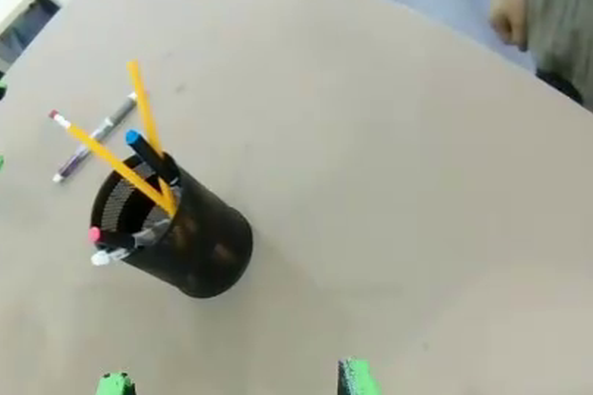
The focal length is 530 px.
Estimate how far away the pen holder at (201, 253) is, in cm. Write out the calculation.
Actual size ≈ 12.4 cm
Opposite edges: (108, 179), (237, 281)
Size in pixels = √((237 − 108)² + (281 − 179)²) = 164 px
Distance from the camera = focal length × actual size / size in pixels = 530 × 12.4 / 164 = 40.1 cm
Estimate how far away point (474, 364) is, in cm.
30.3
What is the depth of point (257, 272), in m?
0.404
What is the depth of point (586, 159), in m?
0.298
